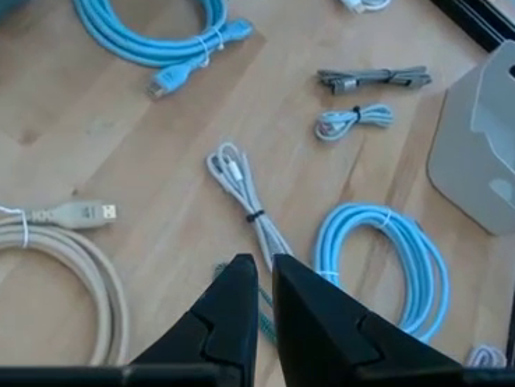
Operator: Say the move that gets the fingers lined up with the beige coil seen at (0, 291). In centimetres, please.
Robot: left by 14.8, down by 10.0
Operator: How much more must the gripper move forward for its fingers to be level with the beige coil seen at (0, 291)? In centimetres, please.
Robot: 14.6
